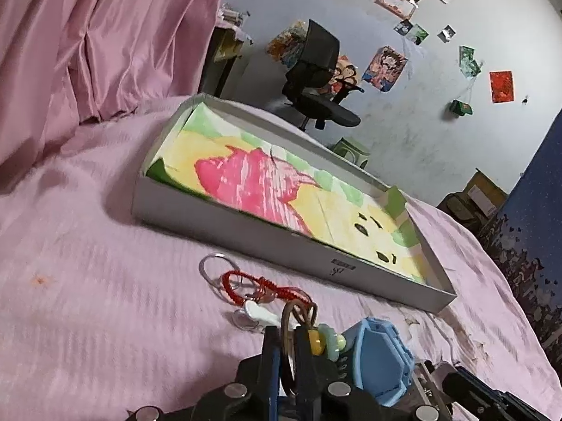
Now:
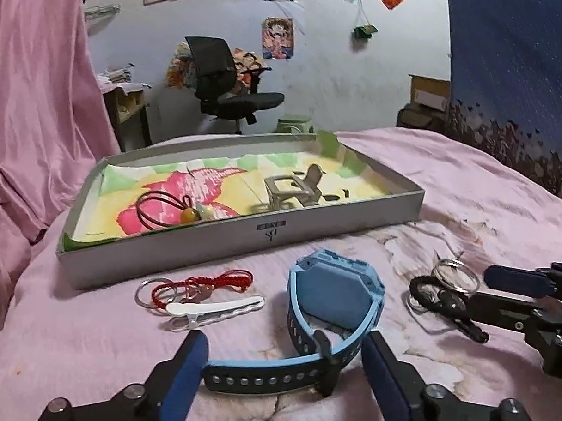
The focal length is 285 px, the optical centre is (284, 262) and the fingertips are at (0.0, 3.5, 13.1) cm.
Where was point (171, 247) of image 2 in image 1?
[248, 232]
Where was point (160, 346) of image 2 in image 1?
[222, 337]
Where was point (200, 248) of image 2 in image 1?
[270, 248]
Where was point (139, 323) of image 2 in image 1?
[201, 299]
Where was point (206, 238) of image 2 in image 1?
[282, 243]
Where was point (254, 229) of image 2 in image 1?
[328, 260]
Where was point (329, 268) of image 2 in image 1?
[389, 344]
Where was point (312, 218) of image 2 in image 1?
[371, 274]
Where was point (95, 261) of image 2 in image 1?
[174, 205]
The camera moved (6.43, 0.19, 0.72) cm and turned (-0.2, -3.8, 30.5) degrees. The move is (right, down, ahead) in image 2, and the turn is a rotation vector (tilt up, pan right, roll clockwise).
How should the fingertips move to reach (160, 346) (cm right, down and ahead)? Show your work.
Same point in image 1: (222, 337)
Lens distortion: too large to triangulate
Depth by eye ≈ 13.0 cm
Right of the camera ≈ -6.3 cm
Down from the camera ≈ 4.3 cm
Offset = (right, down, depth) - fingertips = (-6.3, 4.3, 13.0) - (0.0, 3.5, 13.1) = (-6.3, 0.8, -0.1) cm
Would the fingertips close on that exact spot? no
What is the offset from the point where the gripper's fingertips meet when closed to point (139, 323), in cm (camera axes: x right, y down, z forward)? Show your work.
Same point in image 1: (201, 299)
Lens distortion: too large to triangulate
Depth by eye ≈ 14.6 cm
Right of the camera ≈ -8.4 cm
Down from the camera ≈ 3.5 cm
Offset = (right, down, depth) - fingertips = (-8.4, 3.5, 14.6) - (0.0, 3.5, 13.1) = (-8.4, 0.0, 1.5) cm
Would the fingertips close on that exact spot? no
